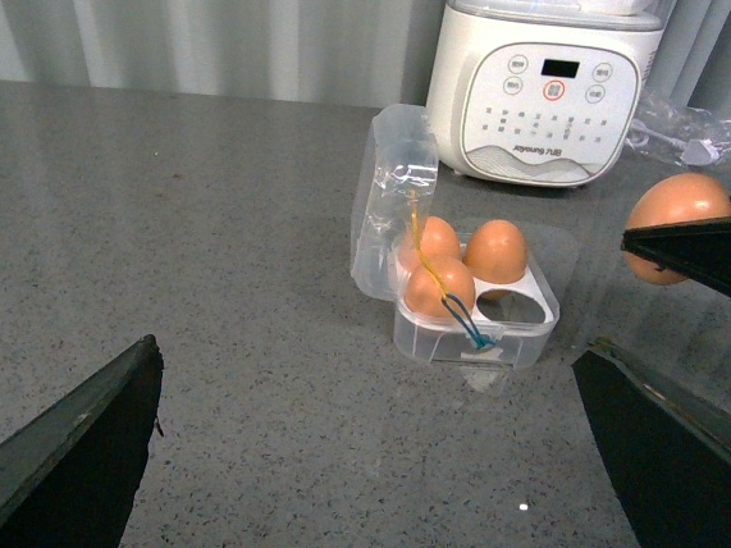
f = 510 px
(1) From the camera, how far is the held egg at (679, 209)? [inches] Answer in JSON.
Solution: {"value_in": 9.4}
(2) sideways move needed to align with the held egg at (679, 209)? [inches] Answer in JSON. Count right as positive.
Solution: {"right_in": 6.3}
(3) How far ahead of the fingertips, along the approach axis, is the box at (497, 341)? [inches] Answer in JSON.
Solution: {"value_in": 6.1}
